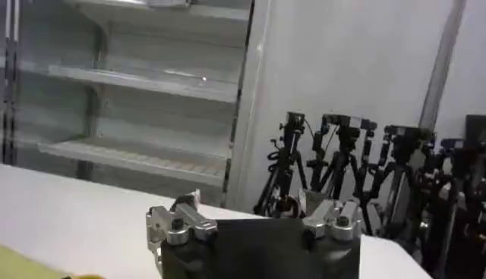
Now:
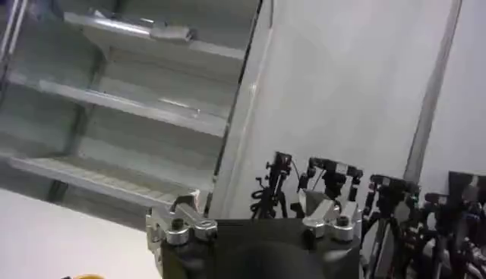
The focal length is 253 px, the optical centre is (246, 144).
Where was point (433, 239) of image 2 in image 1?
[448, 183]
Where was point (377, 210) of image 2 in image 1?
[392, 160]
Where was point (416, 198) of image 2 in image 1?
[432, 144]
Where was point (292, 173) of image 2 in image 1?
[306, 131]
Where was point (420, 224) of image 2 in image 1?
[436, 170]
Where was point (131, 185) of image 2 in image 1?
[152, 158]
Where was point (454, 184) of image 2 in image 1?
[471, 127]
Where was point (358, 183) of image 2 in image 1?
[372, 135]
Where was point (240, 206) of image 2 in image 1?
[257, 168]
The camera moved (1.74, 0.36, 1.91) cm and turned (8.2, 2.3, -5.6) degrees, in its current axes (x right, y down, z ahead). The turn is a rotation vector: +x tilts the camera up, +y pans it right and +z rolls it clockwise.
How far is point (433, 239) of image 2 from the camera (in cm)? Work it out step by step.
Same point in image 1: (448, 183)
Lens distortion: small
With the camera's turn undone = (448, 183) rotated by (-8.2, -2.3, 5.6) degrees = (433, 239)
Shift in x = 433 - 433 = 0 px, too small to triangulate
Estimated depth ≈ 112.7 cm
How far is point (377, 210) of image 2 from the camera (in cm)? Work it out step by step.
Same point in image 1: (392, 160)
Lens distortion: small
With the camera's turn undone = (392, 160) rotated by (-8.2, -2.3, 5.6) degrees = (378, 210)
Shift in x = 378 - 377 = 1 px, too small to triangulate
Estimated depth ≈ 120.3 cm
